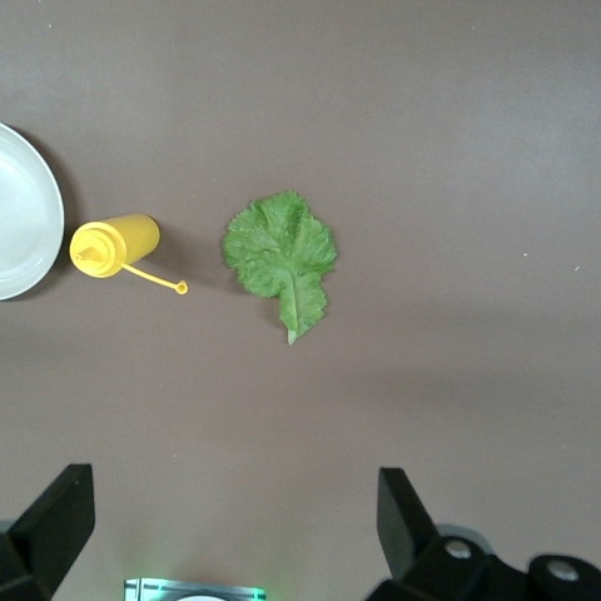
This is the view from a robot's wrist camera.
> If the robot picked up the green lettuce leaf, which horizontal direction would it need to carry it to reach the yellow squeeze bottle?
a. left b. right
a.
> Would the fingertips undershoot the level of the yellow squeeze bottle were the gripper moved 10 centimetres forward along its axis?
a. No b. Yes
b.
